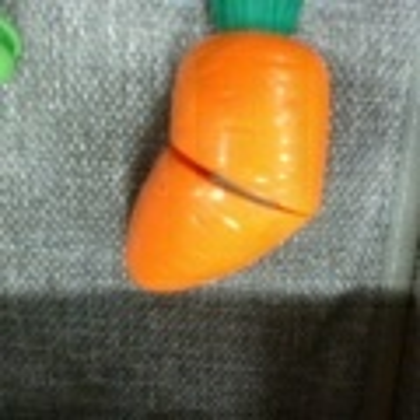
### How wide is the carrot from the gripper's point of view, in centimeters? Round it. Spell it out.
Three centimetres.

### Measure the carrot for me, longest side. (in centimeters) Round it. Spell it out.
Five centimetres.

### What is the depth value of the carrot, in centimeters? Round it. Spell it out.
Eleven centimetres.

